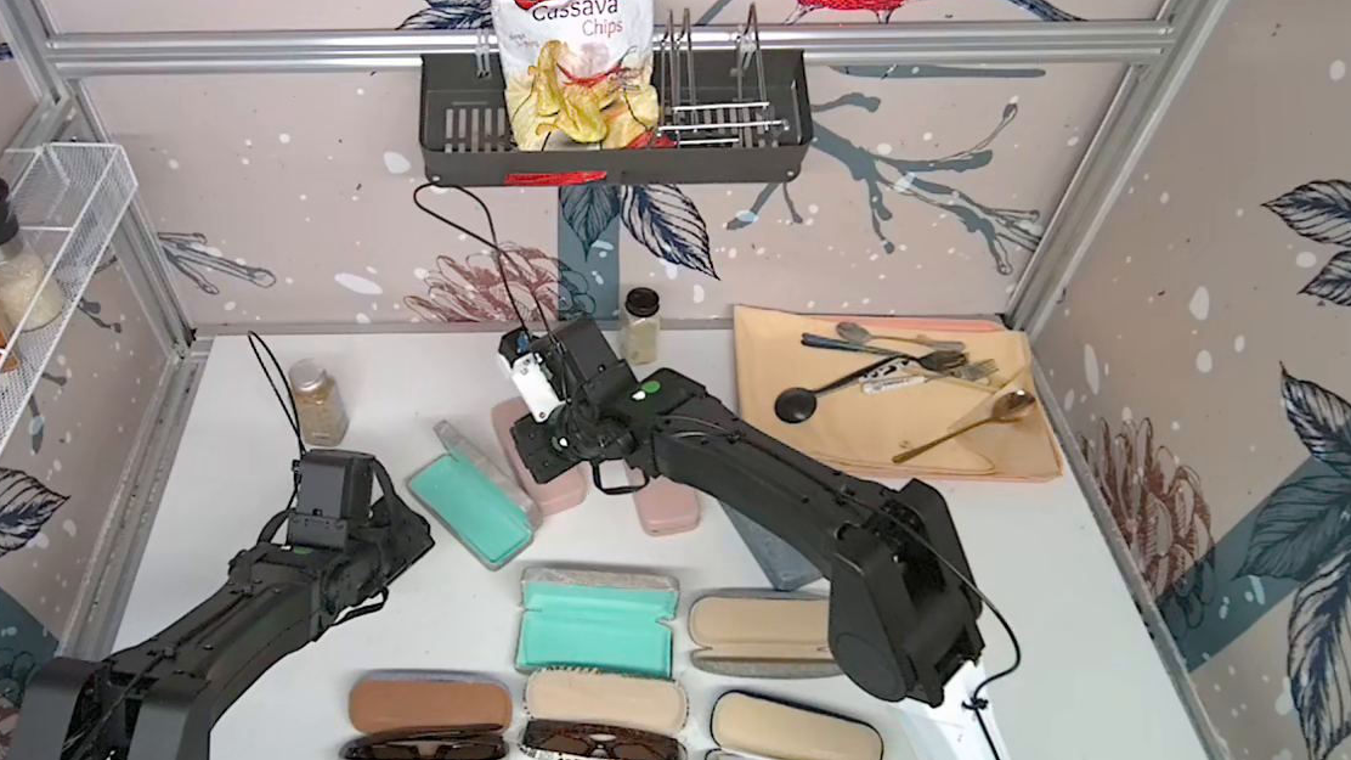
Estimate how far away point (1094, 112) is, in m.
1.056
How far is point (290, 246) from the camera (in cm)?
117.6
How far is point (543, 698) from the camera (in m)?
0.875
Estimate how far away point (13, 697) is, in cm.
91.1
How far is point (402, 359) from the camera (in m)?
1.258
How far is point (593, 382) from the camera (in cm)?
76.2
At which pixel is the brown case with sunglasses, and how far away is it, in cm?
(412, 720), 86.7 cm
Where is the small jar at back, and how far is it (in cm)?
(643, 343), 115.1 cm
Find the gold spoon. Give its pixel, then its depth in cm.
(1016, 403), 111.1 cm
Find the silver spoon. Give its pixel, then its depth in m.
(847, 331), 1.208 m
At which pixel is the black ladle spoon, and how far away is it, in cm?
(795, 404), 113.6 cm
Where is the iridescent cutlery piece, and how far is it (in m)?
(846, 345), 1.205 m
